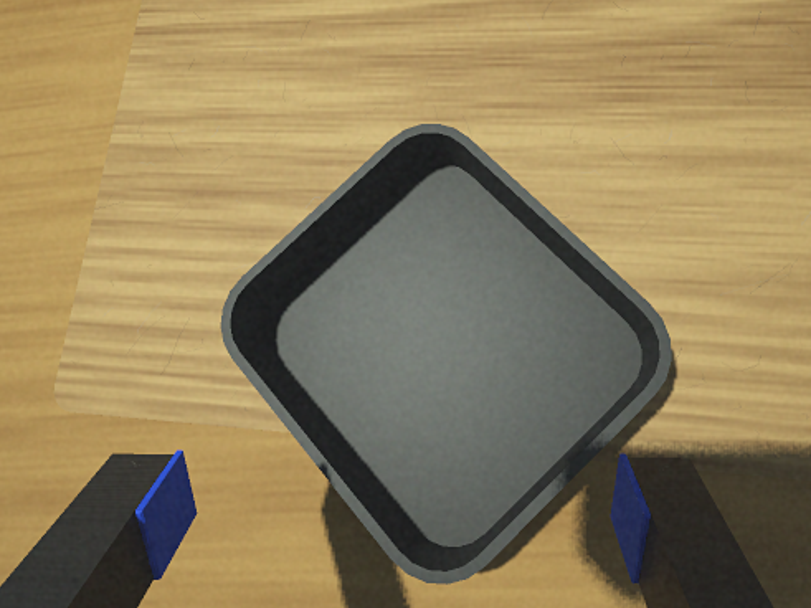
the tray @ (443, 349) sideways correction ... 6 mm to the right.
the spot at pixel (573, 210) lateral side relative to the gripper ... Right.
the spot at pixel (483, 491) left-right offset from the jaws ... 18 mm to the right.
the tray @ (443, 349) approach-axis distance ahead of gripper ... 69 mm.
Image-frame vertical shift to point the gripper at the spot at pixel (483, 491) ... Down.
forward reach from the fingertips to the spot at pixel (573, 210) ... 93 mm.
